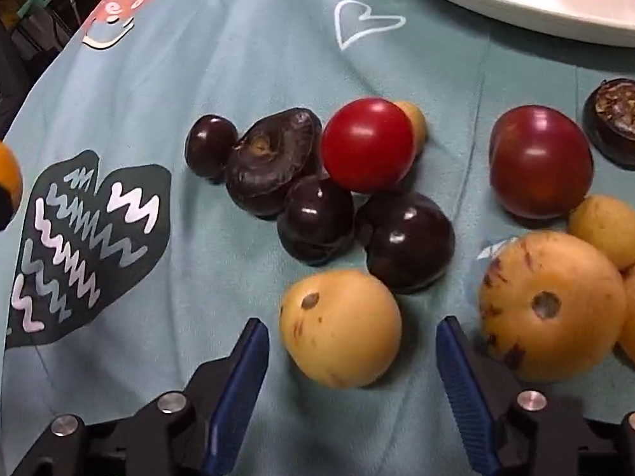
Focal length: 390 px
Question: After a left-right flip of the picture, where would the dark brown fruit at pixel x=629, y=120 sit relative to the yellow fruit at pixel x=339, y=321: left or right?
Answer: left

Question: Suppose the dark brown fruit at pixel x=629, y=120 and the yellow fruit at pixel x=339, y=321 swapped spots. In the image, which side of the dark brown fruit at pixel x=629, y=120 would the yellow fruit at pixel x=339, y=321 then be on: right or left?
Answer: right

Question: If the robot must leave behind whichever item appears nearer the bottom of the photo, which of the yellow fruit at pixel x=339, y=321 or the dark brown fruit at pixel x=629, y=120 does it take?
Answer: the dark brown fruit

